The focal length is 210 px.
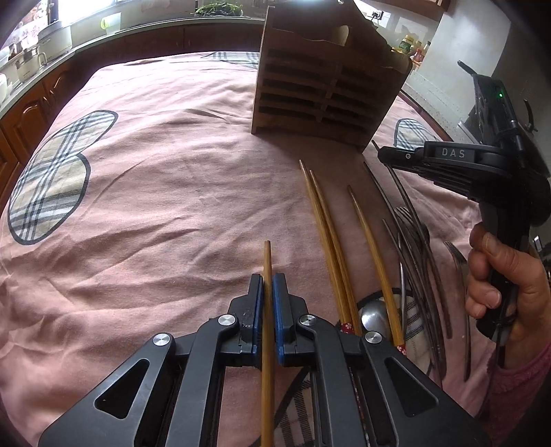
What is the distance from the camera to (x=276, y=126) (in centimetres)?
20.7

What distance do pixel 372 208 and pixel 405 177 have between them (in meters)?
0.10

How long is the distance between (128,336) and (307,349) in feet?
0.34

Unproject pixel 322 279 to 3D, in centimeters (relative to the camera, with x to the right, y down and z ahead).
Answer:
(4.0, 3.7, 14.0)

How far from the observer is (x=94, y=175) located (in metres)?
0.15

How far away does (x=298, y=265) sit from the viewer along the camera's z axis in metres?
0.14

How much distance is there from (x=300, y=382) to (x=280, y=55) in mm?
245

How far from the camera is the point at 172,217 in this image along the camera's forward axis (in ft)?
0.47

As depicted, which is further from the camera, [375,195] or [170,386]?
[375,195]

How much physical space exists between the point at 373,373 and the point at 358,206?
6.02 inches

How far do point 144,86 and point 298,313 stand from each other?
1.225ft

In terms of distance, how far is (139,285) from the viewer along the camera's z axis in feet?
0.37

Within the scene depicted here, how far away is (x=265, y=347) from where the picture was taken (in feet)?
0.35

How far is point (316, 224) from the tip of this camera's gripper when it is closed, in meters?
0.06

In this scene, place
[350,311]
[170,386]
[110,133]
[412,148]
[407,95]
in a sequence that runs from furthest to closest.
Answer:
[407,95]
[412,148]
[110,133]
[350,311]
[170,386]

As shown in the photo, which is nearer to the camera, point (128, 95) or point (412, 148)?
point (128, 95)

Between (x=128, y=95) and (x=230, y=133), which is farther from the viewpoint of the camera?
(x=128, y=95)

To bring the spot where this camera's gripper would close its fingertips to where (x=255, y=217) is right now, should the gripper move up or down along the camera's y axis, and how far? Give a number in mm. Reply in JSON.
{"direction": "up", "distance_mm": 41}

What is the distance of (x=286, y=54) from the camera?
0.449ft

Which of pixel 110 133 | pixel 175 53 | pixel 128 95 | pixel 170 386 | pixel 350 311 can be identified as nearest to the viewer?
pixel 170 386

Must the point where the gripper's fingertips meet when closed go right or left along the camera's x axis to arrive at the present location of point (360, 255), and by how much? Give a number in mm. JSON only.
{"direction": "right", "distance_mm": 75}

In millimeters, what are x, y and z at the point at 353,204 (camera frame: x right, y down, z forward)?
(80, -19, 181)

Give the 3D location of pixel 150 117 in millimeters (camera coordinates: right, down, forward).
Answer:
(-136, -128, 201)

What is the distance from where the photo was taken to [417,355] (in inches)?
4.61

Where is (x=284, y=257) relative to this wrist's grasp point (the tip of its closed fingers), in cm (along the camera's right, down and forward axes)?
(1.3, -1.3, 1.3)

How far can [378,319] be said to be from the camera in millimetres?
129

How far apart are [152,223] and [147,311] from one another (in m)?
0.06
